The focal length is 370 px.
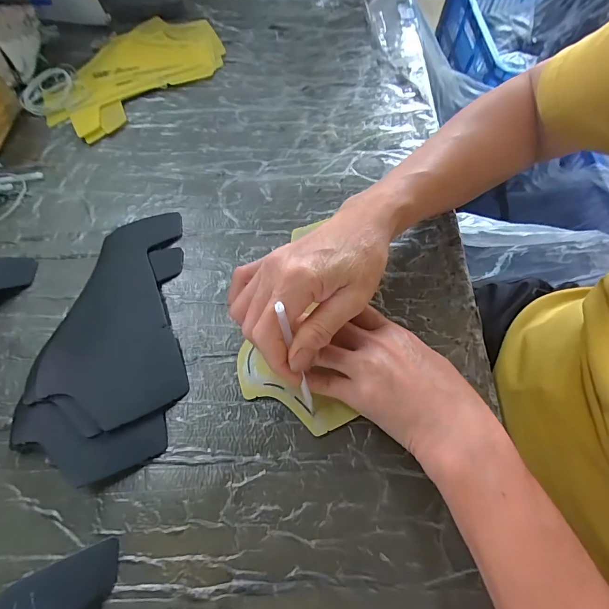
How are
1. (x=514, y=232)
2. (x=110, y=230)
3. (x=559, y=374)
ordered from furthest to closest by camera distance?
(x=514, y=232) > (x=110, y=230) > (x=559, y=374)

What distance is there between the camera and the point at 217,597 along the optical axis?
0.767 feet

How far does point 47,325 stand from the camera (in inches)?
12.43

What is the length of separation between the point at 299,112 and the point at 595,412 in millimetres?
395

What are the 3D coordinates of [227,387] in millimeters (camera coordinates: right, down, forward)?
(-62, 67, 295)

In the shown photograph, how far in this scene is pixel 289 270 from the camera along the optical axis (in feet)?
0.722

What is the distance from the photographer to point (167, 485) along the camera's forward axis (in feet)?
0.861

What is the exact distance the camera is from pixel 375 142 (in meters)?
0.399

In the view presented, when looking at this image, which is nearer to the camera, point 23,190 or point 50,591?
point 50,591

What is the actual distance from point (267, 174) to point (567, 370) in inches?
12.69

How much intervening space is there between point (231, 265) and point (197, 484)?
0.599 ft

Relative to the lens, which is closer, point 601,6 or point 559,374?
point 559,374

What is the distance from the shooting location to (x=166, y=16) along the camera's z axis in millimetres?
487

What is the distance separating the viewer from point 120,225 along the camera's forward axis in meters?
0.356

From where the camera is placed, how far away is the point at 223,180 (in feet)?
1.256

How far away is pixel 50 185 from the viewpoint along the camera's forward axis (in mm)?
378

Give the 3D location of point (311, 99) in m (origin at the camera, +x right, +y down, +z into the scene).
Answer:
(0.008, -0.233, 0.430)

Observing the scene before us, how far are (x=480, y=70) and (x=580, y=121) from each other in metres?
0.712

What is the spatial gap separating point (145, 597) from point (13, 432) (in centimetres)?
15.0

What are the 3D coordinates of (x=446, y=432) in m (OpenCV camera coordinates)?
(0.084, 0.075, 0.214)

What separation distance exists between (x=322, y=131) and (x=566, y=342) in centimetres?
31.6

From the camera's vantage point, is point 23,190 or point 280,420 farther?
point 23,190

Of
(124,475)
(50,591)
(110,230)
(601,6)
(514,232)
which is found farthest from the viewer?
(601,6)
